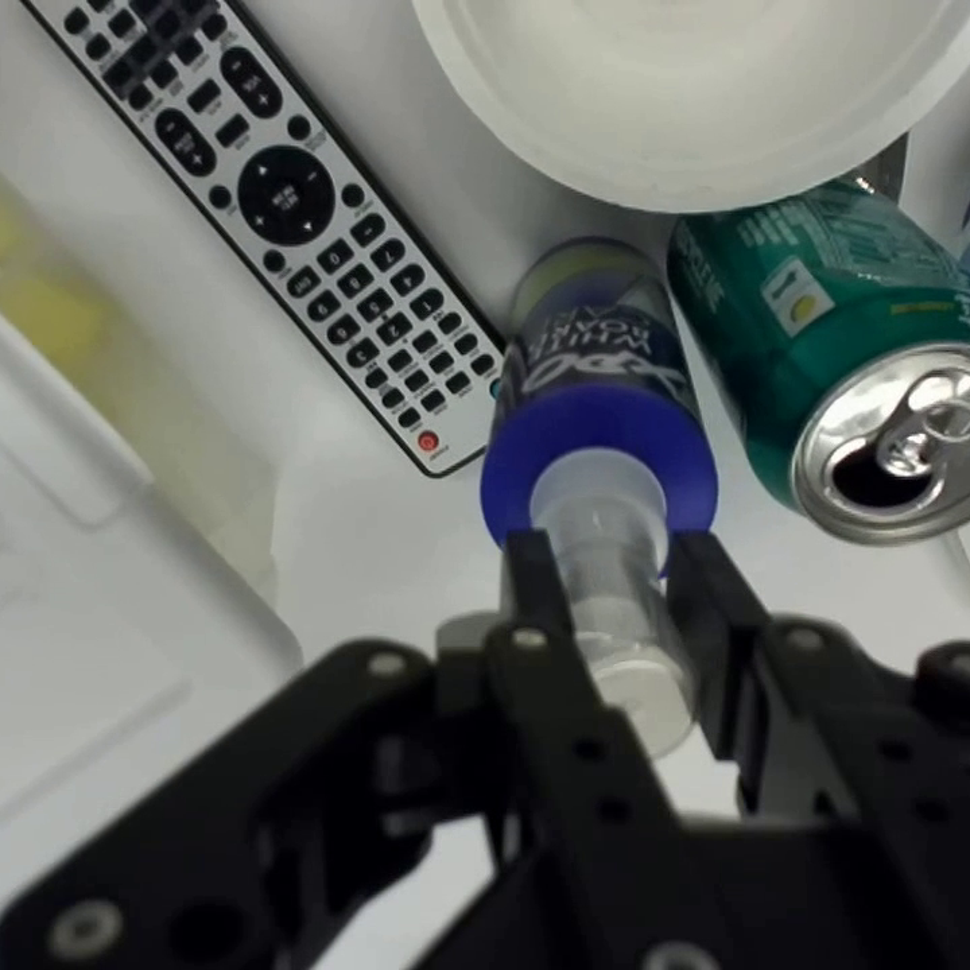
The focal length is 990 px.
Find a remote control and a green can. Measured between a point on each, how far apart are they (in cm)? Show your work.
Remote control: at (286, 204), depth ~ 29.8 cm
Green can: at (852, 350), depth ~ 21.2 cm
Gap across the image ~ 14.5 cm
Depth gap = 29.8 - 21.2 = 8.6 cm
Total distance = sqrt(gap across the image**2 + depth gap**2) = sqrt(14.5**2 + 8.6**2) = 16.9 cm
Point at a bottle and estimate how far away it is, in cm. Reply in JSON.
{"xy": [594, 406], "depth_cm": 20.4}
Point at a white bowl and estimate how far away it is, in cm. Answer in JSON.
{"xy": [718, 108], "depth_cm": 27.6}
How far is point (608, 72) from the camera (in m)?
0.283
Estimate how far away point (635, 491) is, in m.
0.190
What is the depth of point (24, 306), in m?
0.311
